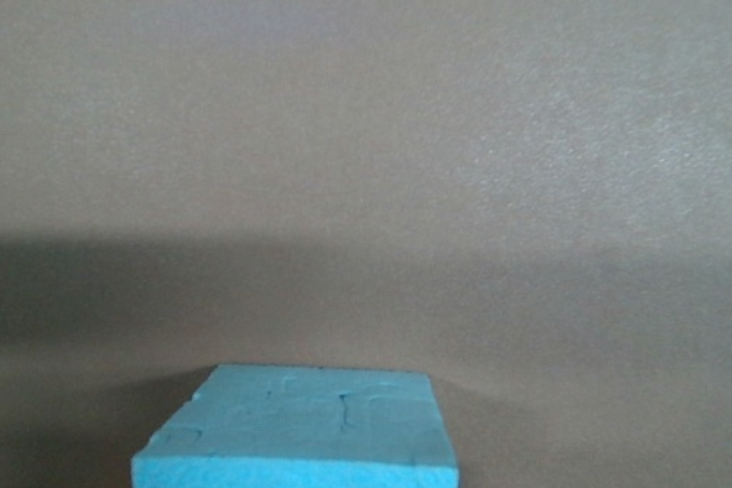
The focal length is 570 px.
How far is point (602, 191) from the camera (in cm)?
15.5
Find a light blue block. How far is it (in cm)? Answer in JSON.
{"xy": [316, 475], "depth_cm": 10.2}
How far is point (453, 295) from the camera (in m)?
0.16
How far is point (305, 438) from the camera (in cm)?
11.2
